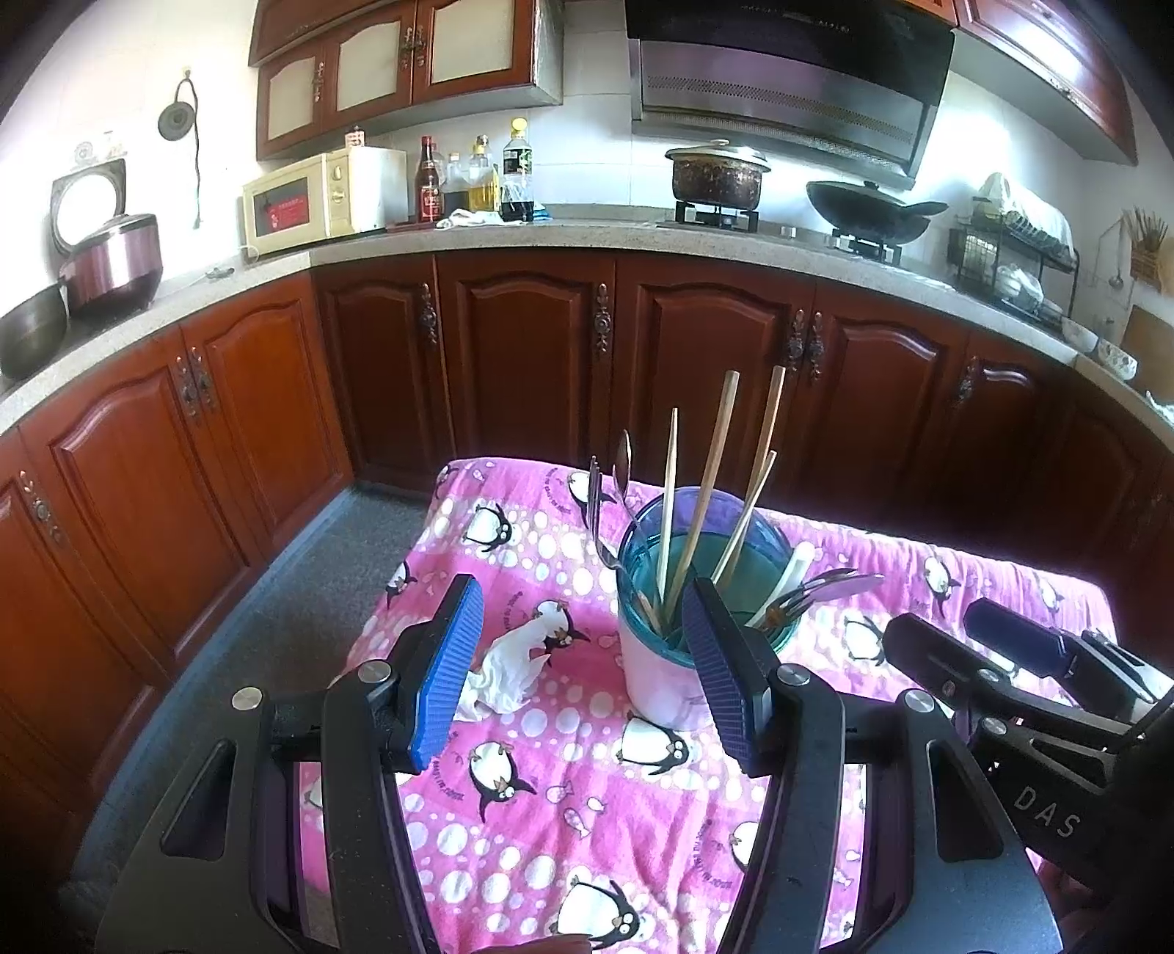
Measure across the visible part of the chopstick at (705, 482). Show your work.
True size ≈ 17.2 cm
Opposite edges: (669, 619), (735, 371)
Size in the image = √((735 - 669)² + (619 - 371)²) = 257 px
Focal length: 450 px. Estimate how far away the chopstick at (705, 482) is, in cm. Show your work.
Distance from the camera = focal length · true size / size in the image = 450 · 17.2 / 257 = 30.1 cm
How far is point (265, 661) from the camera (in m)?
0.797
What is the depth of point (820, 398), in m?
0.848
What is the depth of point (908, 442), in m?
0.836
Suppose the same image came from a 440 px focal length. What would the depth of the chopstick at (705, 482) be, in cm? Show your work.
Distance from the camera = focal length · true size / size in the image = 440 · 17.2 / 257 = 29.4 cm
